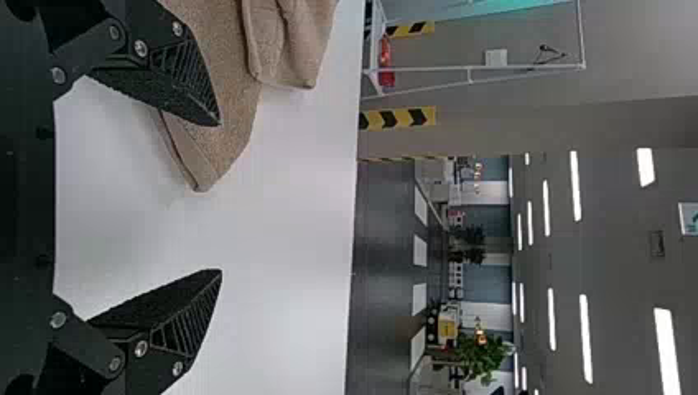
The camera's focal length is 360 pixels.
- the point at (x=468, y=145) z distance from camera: 2.6m
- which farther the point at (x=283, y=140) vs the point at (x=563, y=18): the point at (x=563, y=18)
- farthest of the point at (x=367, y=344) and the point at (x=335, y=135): the point at (x=367, y=344)
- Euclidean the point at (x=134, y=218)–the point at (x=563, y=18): 2.6m
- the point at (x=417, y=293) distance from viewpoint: 7.0m
